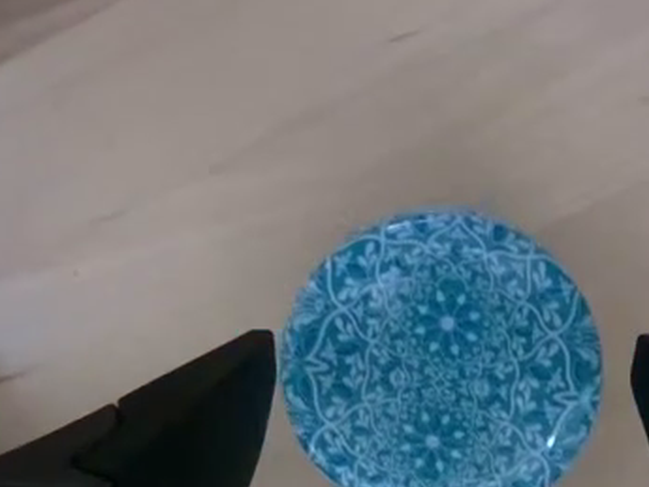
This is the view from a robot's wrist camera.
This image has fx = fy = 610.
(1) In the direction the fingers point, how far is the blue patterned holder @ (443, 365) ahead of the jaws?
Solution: 5 millimeters
